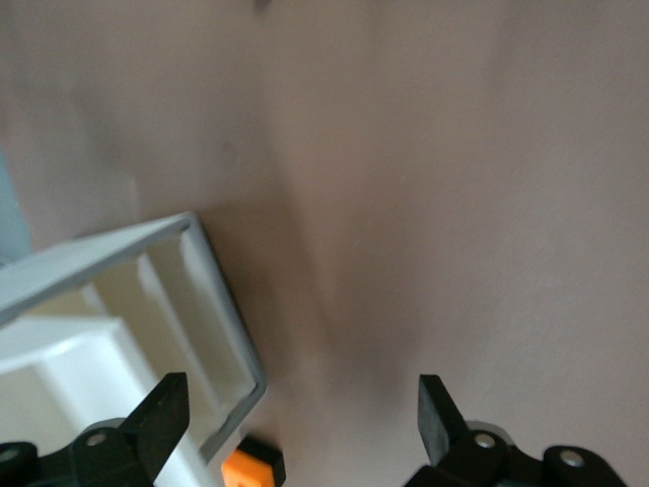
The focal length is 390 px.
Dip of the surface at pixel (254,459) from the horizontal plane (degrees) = 85
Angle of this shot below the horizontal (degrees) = 53
